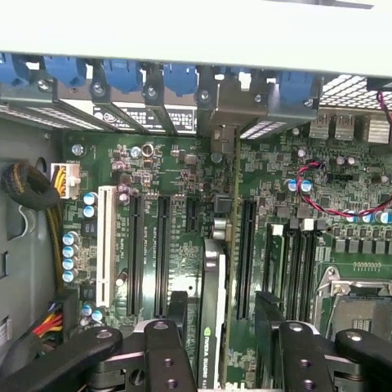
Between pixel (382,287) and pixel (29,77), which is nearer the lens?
Pixel (29,77)

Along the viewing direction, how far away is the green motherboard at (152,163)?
235 mm

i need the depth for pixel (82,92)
128 mm

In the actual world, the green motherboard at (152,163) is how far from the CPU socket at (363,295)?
190 mm

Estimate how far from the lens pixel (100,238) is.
228 mm

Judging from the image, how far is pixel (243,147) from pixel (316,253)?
98 mm

